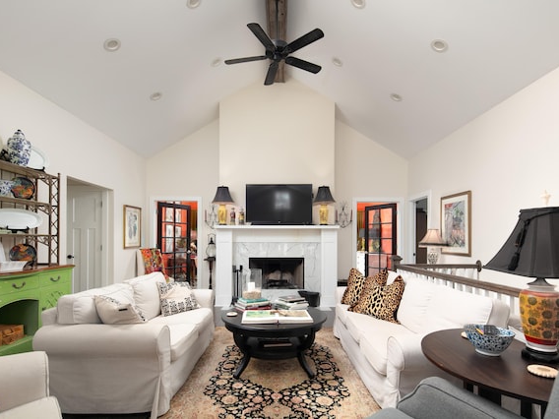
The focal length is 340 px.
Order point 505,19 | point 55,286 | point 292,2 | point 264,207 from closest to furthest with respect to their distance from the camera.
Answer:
point 505,19 < point 55,286 < point 292,2 < point 264,207

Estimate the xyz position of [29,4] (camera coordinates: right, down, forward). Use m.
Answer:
(-2.05, -1.68, 2.81)

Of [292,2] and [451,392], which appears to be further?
[292,2]

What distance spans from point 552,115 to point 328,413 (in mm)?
3105

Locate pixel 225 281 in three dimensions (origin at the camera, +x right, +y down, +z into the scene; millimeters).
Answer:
(-916, 1234, 5876)

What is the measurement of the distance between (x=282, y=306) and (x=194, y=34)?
335cm

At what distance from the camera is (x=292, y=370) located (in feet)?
10.0

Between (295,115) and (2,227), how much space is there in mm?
4592

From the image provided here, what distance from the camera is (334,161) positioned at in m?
6.29

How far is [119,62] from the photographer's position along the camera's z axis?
12.8ft

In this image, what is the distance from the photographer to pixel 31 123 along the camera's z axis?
3.56m

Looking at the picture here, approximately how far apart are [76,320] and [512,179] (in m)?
4.10

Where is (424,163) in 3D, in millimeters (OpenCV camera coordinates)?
(2455, -775, 5835)

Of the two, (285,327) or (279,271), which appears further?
(279,271)

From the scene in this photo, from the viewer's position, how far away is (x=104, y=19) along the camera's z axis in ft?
10.8

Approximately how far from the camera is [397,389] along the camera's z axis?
6.99 feet

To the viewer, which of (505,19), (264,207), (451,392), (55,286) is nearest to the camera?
(451,392)

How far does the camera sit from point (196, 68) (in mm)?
4844

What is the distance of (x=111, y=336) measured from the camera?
7.26ft

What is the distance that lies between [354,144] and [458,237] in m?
2.82

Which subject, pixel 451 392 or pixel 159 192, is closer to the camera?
pixel 451 392

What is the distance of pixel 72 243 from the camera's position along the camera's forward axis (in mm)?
5334

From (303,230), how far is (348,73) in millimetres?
2669
